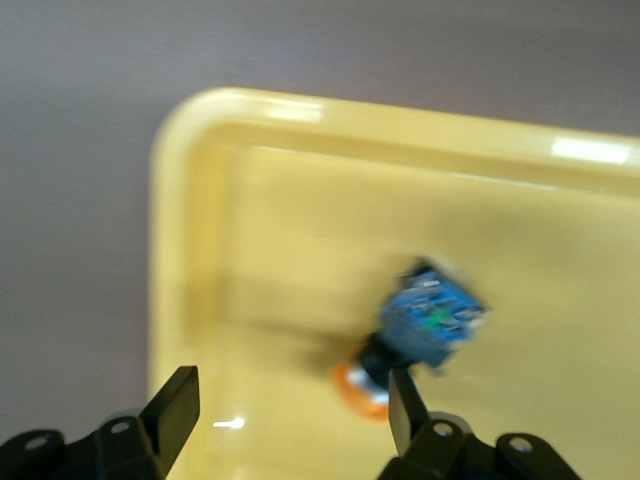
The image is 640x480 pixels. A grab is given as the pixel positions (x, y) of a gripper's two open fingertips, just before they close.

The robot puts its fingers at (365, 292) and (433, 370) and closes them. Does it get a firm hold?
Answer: Yes

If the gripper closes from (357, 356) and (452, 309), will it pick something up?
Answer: No

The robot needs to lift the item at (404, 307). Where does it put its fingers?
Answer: [[335, 299], [469, 373]]

